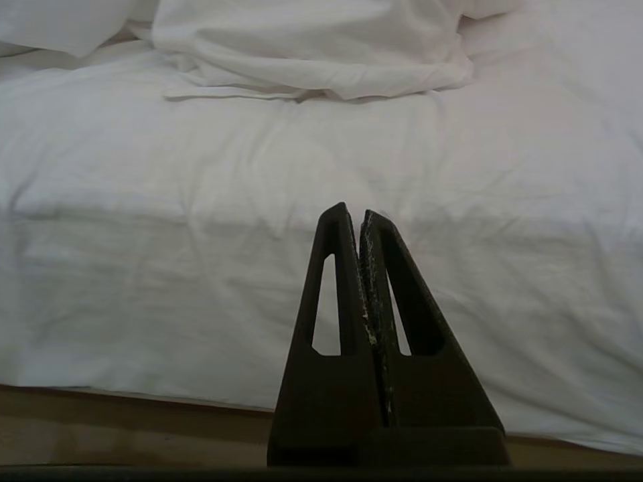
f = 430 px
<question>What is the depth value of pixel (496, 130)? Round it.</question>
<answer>Roughly 33 cm.</answer>
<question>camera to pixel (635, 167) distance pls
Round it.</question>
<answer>Roughly 30 cm.</answer>
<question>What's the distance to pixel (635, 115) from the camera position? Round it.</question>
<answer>Roughly 34 cm.</answer>
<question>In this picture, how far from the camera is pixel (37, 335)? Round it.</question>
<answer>Roughly 44 cm.</answer>
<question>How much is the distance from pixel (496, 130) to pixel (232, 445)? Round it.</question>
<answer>Roughly 65 cm.</answer>
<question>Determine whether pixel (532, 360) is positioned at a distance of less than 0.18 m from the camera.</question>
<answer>Nope.</answer>
